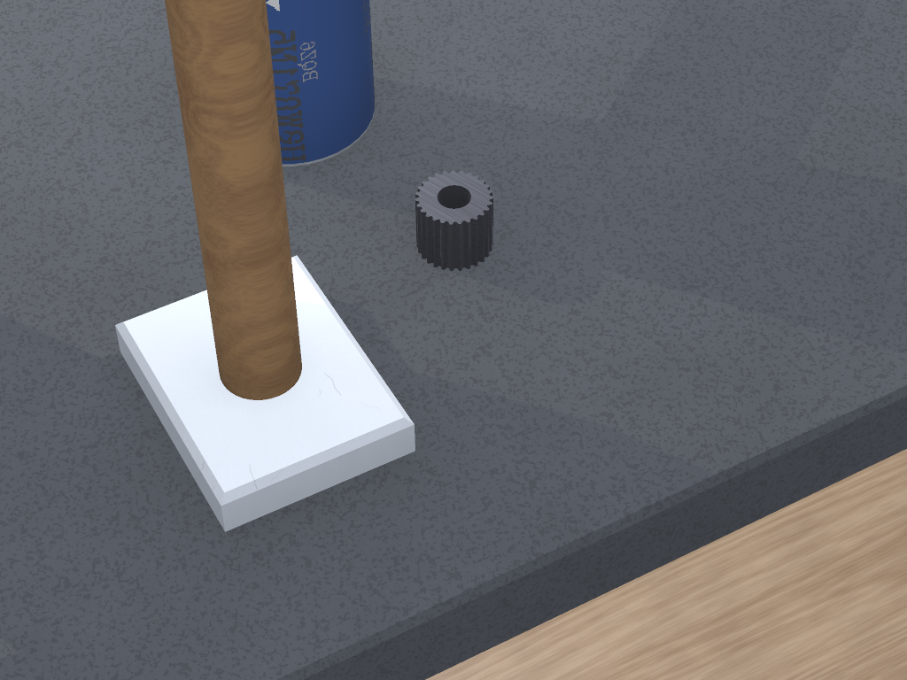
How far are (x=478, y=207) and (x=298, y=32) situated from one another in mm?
71

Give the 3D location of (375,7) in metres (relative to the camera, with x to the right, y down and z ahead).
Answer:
(-0.026, -0.110, 0.662)

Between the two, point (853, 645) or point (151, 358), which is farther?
point (853, 645)

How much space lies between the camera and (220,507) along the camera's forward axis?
1.664 feet

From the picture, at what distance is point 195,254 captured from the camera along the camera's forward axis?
585 millimetres

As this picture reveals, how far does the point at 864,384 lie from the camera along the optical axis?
54.9cm

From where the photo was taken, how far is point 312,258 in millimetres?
583

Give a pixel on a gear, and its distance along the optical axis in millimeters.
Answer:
(454, 220), 566 millimeters

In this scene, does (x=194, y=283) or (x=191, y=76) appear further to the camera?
(x=194, y=283)

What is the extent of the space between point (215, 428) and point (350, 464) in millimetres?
36

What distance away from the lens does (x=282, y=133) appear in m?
0.594

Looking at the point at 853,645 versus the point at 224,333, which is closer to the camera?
the point at 224,333

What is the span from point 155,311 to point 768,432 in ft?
0.560

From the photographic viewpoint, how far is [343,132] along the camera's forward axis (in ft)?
1.978

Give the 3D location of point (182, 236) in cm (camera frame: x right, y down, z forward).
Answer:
(-8.0, -3.1, 59.0)

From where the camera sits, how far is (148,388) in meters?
0.538

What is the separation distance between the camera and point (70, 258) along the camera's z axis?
58.4cm

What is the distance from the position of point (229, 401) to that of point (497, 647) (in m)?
0.783
